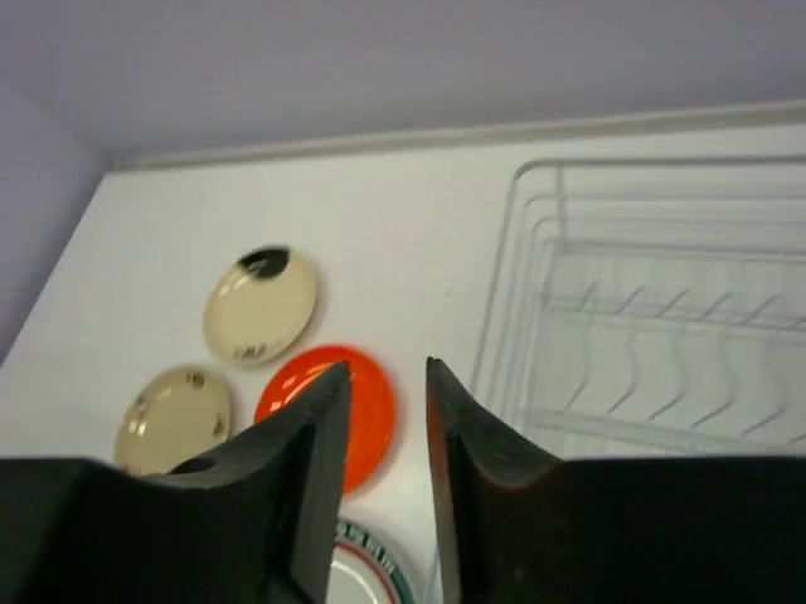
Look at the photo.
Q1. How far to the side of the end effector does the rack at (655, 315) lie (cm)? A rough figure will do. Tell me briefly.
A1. 23 cm to the right.

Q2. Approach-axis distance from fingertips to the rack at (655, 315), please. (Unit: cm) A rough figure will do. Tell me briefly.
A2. 19 cm more.

